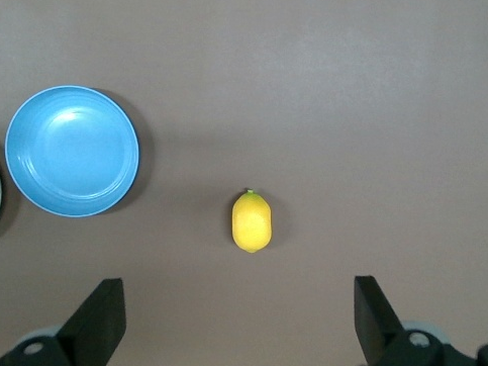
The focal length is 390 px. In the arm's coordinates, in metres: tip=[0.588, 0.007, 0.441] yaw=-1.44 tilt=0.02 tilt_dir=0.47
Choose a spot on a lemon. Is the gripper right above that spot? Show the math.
Lemon: pixel (251, 209)
Where the gripper would land: (258, 150)
Offset right in the image ≈ -0.010 m
Offset up in the image ≈ -0.076 m
Image right, in the arm's axes = (cos(yaw), sin(yaw)) = (cos(-1.44), sin(-1.44)) = (0.130, -0.991)
Image up, in the arm's axes = (-sin(yaw), cos(yaw)) = (0.991, 0.130)
Move = offset right · image right + offset up · image up = -0.010 · (0.130, -0.991) + (-0.076) · (0.991, 0.130) = (-0.077, 0.000) m
Goal = tip + move = (0.588, 0.007) + (-0.077, 0.000) = (0.511, 0.007) m
Length of the move = √((-0.077)² + 0.000²) = 0.077 m
Lined up (within 0.02 m)? 0.077 ≥ 0.02, so no
